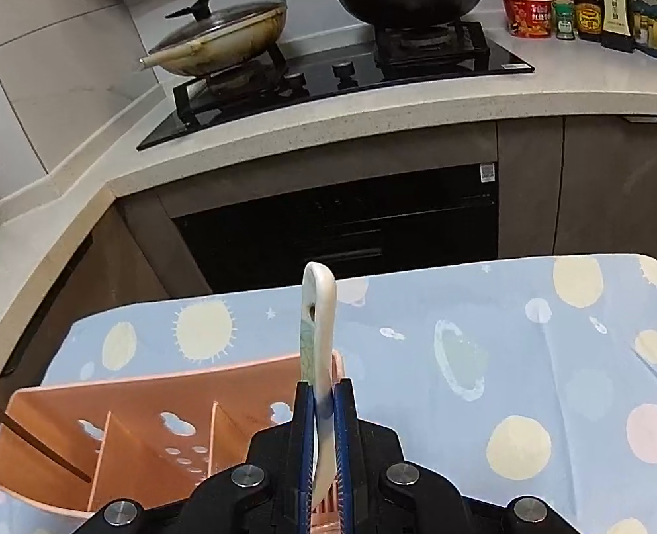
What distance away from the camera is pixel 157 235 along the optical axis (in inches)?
29.85

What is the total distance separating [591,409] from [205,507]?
10.90 inches

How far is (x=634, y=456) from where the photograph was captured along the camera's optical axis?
0.650 ft

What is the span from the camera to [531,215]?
67.5cm

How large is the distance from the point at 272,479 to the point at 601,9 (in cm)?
108.5

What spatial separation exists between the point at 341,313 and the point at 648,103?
0.621m

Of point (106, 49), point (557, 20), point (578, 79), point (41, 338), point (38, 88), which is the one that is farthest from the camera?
point (106, 49)

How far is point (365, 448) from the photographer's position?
86 millimetres

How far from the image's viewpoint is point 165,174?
65.4 centimetres

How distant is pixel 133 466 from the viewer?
18.0 centimetres

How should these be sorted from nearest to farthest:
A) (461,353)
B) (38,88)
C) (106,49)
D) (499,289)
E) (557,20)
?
(461,353) < (499,289) < (38,88) < (557,20) < (106,49)

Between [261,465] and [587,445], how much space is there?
246mm

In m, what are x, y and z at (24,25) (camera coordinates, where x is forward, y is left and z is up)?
(0.562, 0.625, 0.518)

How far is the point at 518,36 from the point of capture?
817 mm

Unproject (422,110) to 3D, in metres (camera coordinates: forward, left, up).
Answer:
(0.562, -0.137, 0.230)

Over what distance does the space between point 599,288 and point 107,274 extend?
724 mm

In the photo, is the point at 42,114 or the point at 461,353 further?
the point at 42,114

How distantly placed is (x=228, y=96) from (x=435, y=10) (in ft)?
1.485

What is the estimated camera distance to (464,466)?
0.235m

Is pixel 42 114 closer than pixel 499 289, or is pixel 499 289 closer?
pixel 499 289

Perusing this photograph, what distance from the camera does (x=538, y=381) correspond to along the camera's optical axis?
0.266 metres

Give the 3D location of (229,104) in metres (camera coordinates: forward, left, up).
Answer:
(0.774, 0.200, 0.333)

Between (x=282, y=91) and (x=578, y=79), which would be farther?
(x=282, y=91)
